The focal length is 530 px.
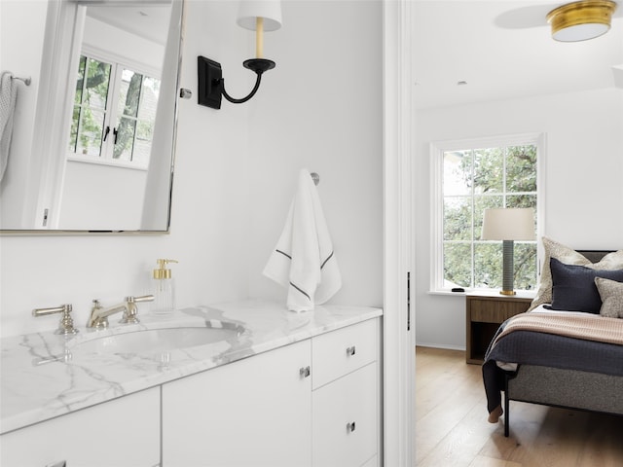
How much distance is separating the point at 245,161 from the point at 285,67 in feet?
1.30

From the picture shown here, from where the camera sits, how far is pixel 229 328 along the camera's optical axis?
156 cm

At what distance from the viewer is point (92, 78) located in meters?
1.45

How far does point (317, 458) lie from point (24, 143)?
1.17m

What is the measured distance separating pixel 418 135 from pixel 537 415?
3029 millimetres

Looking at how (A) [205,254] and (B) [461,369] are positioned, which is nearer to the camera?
(A) [205,254]

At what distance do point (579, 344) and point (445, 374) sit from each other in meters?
1.59

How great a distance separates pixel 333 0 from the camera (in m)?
1.94

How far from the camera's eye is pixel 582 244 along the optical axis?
15.2 ft

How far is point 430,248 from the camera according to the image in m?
5.38

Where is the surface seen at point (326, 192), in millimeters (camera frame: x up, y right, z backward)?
(154, 56, -1959)

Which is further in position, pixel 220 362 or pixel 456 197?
pixel 456 197

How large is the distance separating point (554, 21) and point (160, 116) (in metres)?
2.61

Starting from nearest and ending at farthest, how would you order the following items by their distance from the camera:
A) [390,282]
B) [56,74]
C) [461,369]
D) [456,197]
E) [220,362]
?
[220,362] → [56,74] → [390,282] → [461,369] → [456,197]

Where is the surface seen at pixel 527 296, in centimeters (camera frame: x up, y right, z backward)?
(-57, 197, -481)

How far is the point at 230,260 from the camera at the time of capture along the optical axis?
80.0 inches

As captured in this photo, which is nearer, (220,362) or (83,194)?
(220,362)

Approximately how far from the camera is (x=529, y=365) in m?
3.04

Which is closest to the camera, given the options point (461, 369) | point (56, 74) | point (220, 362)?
point (220, 362)

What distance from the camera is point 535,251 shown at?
4.93 meters

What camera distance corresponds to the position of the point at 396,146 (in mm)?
1810

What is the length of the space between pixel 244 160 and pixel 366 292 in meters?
0.73

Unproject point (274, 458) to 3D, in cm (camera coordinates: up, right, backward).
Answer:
(-57, -10, -134)
